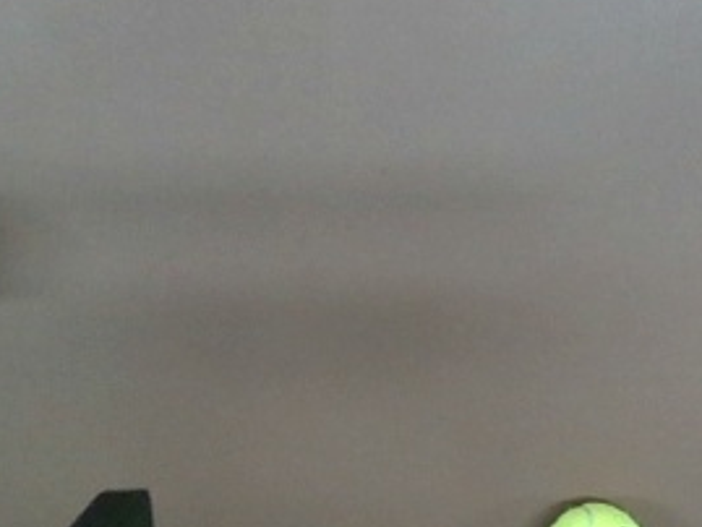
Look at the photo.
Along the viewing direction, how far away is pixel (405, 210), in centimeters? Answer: 66.3
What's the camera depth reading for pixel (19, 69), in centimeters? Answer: 69.0
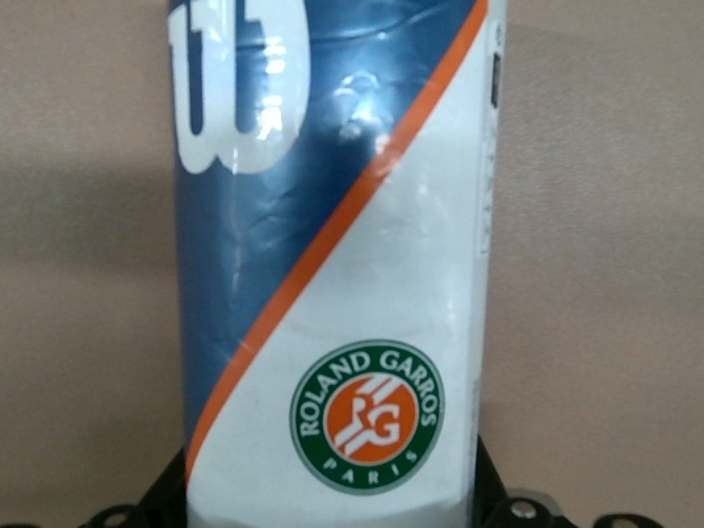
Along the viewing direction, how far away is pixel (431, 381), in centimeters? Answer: 9.5
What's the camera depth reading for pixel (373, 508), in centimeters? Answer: 9.6
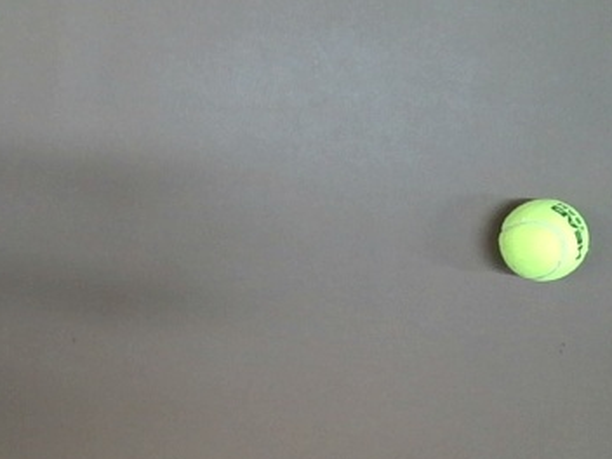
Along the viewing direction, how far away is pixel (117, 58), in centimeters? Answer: 54.1
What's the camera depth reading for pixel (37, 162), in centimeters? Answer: 54.3
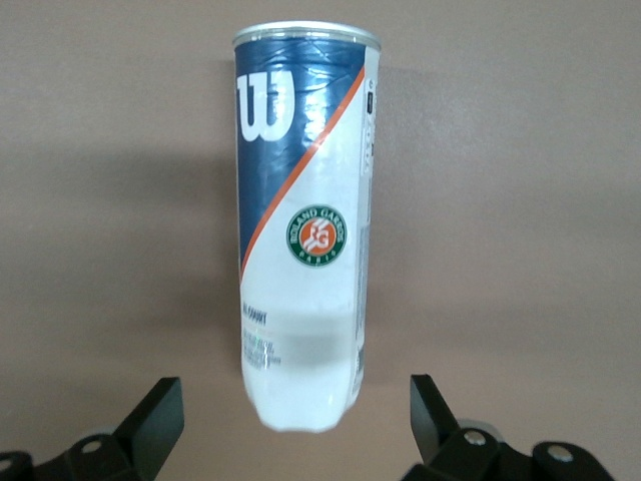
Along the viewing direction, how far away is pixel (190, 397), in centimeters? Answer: 28.8
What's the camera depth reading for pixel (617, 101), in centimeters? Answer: 24.3
